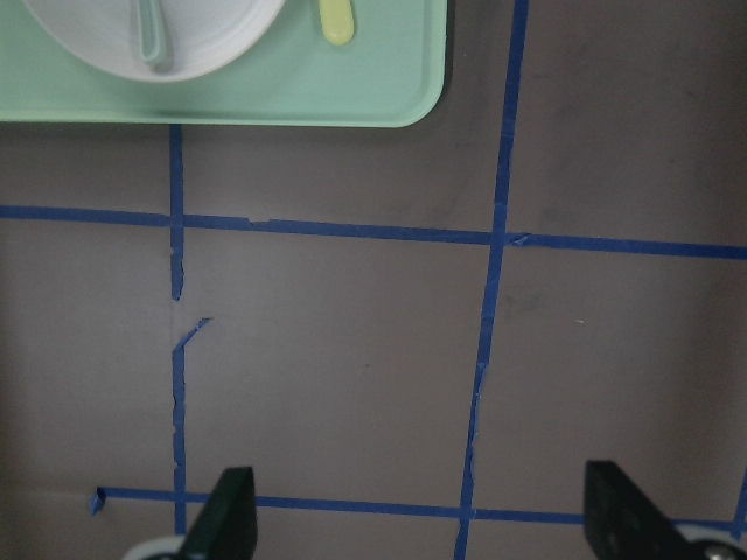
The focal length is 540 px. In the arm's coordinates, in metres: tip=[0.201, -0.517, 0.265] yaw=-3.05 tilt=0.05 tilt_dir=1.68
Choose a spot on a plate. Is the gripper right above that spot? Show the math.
Plate: at (208, 34)
Where the gripper would land: (393, 303)
Error right in the picture ≈ -0.123 m
Error up in the picture ≈ 0.197 m
Picture right, in the arm's axes = (cos(yaw), sin(yaw)) = (cos(-3.05), sin(-3.05)) = (-0.996, -0.091)
Picture up, in the arm's axes = (-sin(yaw), cos(yaw)) = (0.091, -0.996)
Move = error right * picture right + error up * picture up = -0.123 * (-0.996, -0.091) + 0.197 * (0.091, -0.996) = (0.140, -0.185) m
Target = tip + move = (0.201, -0.517) + (0.140, -0.185) = (0.341, -0.702) m
Distance to move = sqrt(0.140^2 + (-0.185)^2) = 0.232 m
Lined up (within 0.02 m)? 0.232 >= 0.02, so no
